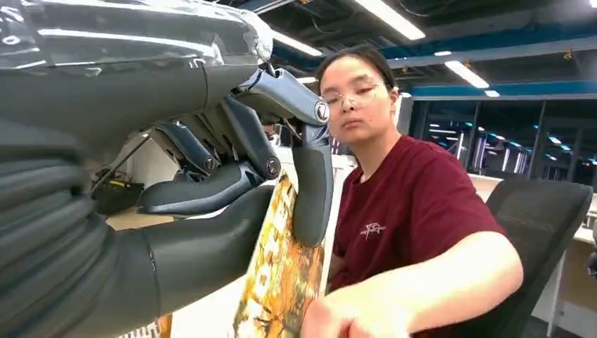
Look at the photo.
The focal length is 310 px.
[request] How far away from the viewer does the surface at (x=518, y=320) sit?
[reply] About 20.5in.
